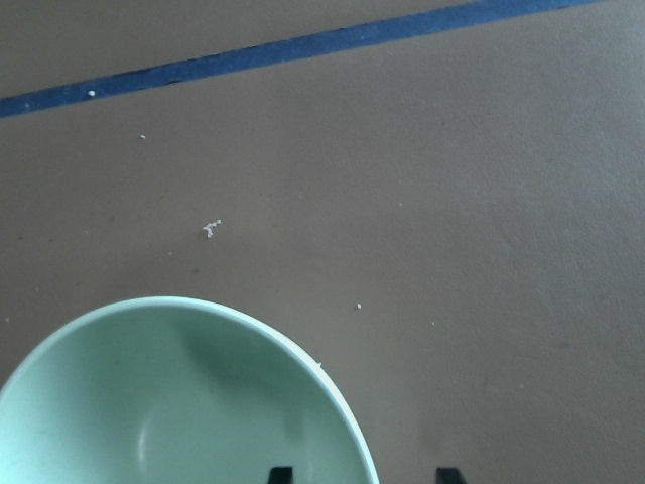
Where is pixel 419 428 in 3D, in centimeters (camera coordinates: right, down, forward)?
(3.8, 7.5, 18.6)

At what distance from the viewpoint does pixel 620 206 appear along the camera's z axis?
0.181 m

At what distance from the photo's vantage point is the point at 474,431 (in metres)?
0.183

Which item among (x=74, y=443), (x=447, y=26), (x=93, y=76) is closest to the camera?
(x=74, y=443)

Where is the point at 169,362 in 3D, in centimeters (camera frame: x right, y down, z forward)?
(-6.0, 4.8, 18.3)

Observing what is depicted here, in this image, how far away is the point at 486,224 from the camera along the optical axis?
0.188 m

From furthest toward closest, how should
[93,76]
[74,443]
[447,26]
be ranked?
1. [93,76]
2. [447,26]
3. [74,443]

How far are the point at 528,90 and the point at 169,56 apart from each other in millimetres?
159

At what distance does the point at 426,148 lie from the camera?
0.638ft

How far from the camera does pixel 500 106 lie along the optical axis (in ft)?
0.627

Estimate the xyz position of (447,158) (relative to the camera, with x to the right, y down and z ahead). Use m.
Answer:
(0.051, -0.034, 0.193)

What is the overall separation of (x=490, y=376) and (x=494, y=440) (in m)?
0.024

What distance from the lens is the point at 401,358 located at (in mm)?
189

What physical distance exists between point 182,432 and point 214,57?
0.164 meters

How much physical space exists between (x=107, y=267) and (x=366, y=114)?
0.444 ft

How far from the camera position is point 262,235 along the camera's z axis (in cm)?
20.3

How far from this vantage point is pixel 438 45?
0.197m

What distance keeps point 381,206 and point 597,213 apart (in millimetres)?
84

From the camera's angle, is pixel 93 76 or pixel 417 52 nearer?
pixel 417 52

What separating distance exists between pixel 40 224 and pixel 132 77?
0.082 m

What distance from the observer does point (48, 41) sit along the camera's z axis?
22.7 centimetres

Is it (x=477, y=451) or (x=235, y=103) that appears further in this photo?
(x=235, y=103)

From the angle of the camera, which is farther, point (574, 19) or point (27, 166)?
point (27, 166)
